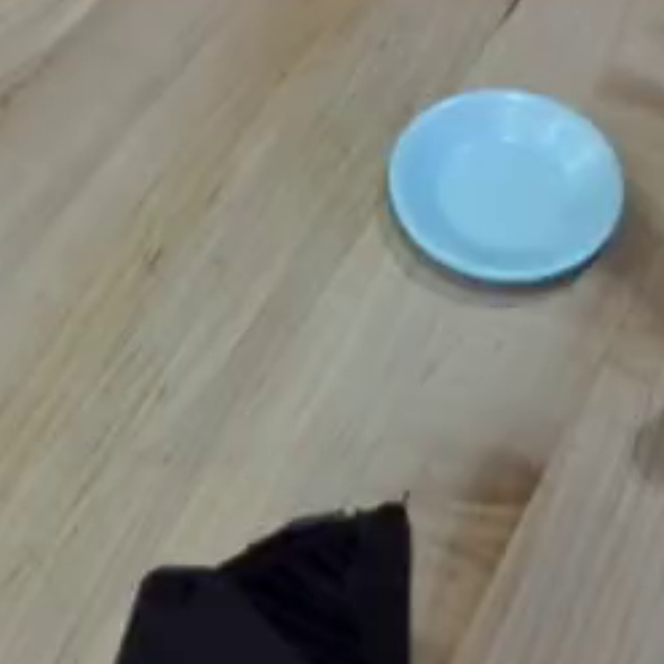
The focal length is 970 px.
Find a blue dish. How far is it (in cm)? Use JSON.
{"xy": [507, 170], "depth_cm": 34.0}
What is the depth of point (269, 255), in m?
0.327
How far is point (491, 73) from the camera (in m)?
0.363
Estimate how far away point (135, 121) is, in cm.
34.7
